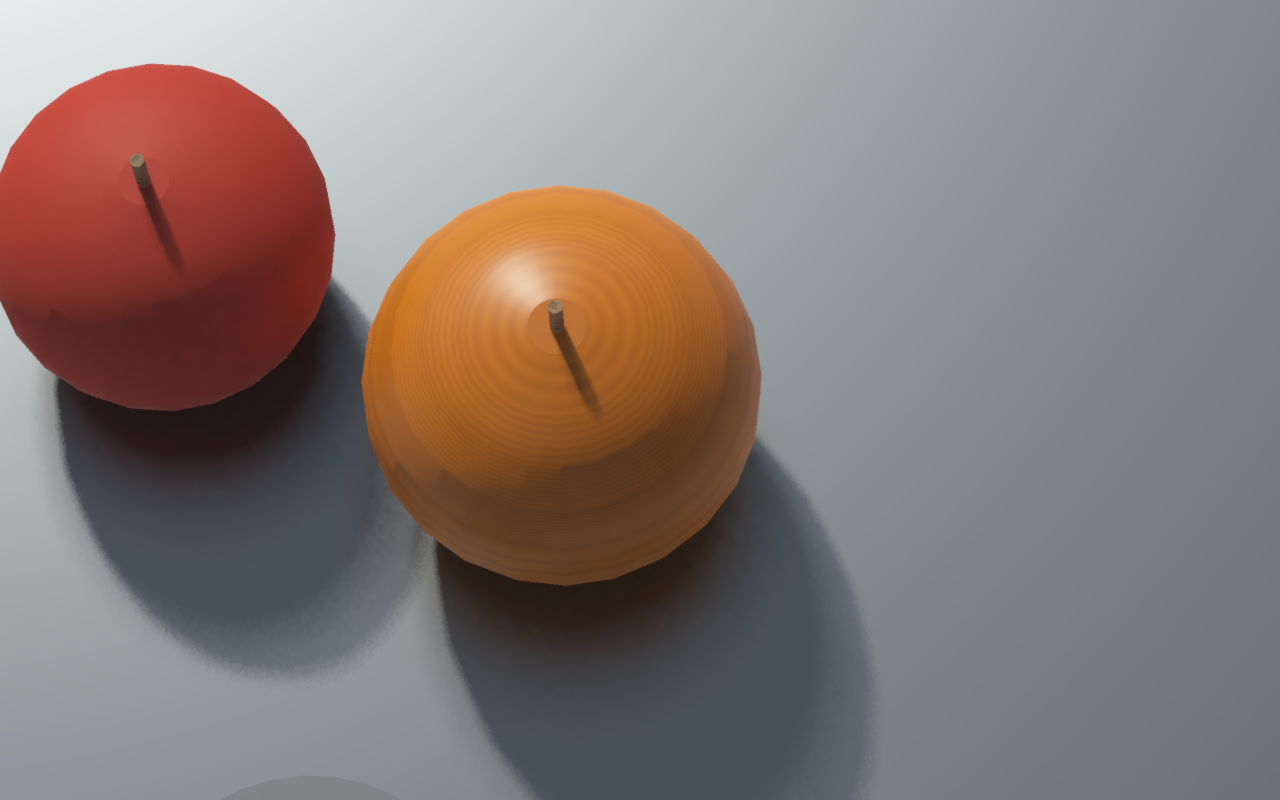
(1) What depth does the camera see pixel (620, 262) at?
a. 121.9 centimetres
b. 181.6 centimetres
c. 81.8 centimetres
d. 270.7 centimetres
Solution: c.
(2) What's the depth to pixel (855, 799)?
a. 85.2 centimetres
b. 140.5 centimetres
c. 231.8 centimetres
d. 51.6 centimetres
Solution: a.
(3) camera to pixel (347, 693) distance pls
a. 85.9 centimetres
b. 39.7 centimetres
Solution: a.
